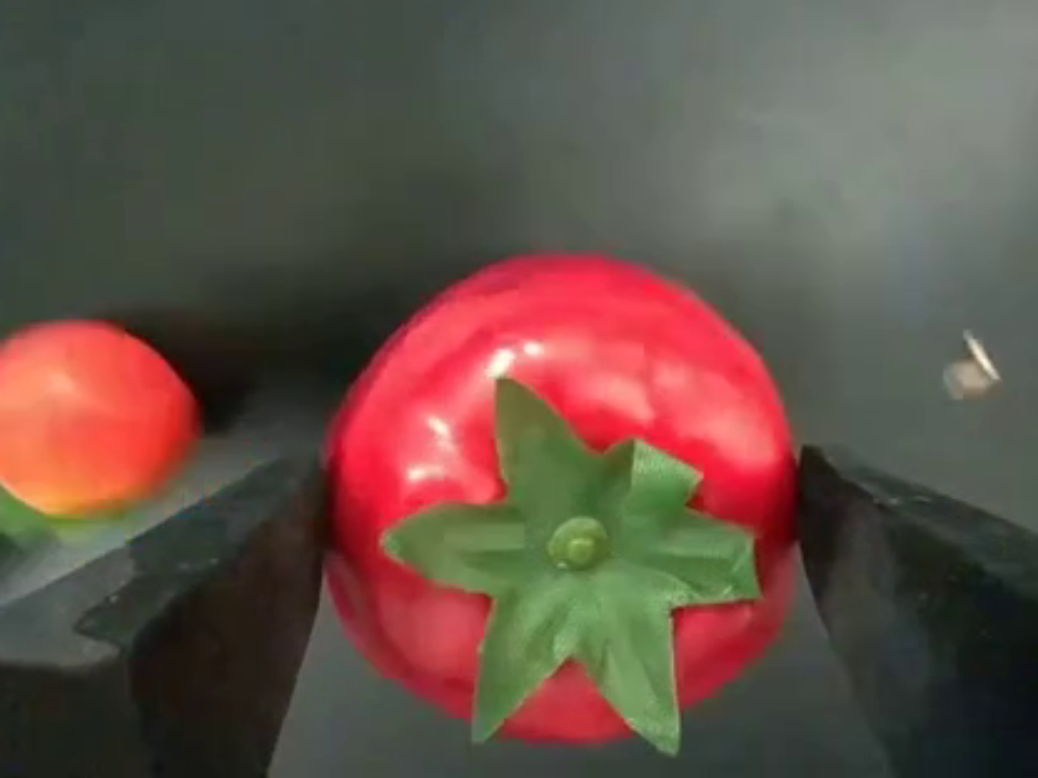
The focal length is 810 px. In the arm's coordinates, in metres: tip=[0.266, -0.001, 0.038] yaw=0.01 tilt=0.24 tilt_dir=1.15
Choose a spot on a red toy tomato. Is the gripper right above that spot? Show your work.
Red toy tomato: at (560, 455)
Going straight down, the gripper lands at: (565, 478)
Offset right in the picture ≈ -0.004 m
Offset up in the picture ≈ 0.008 m
Picture right, in the arm's axes = (cos(yaw), sin(yaw)) = (cos(0.01), sin(0.01)) = (1.000, 0.010)
Picture up, in the arm's axes = (-sin(yaw), cos(yaw)) = (-0.010, 1.000)
Move = offset right * picture right + offset up * picture up = -0.004 * (1.000, 0.010) + 0.008 * (-0.010, 1.000) = (-0.004, 0.008) m
Goal = tip + move = (0.266, -0.001) + (-0.004, 0.008) = (0.262, 0.007) m
Length of the move = sqrt((-0.004)^2 + 0.008^2) = 0.009 m
Lined up (within 0.02 m)? 0.009 < 0.02, so yes
